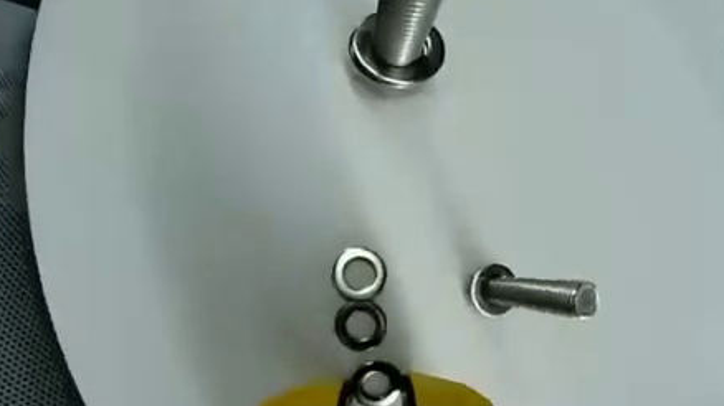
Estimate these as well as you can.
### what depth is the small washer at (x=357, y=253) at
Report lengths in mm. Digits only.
128

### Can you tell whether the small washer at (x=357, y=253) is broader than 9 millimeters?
Yes

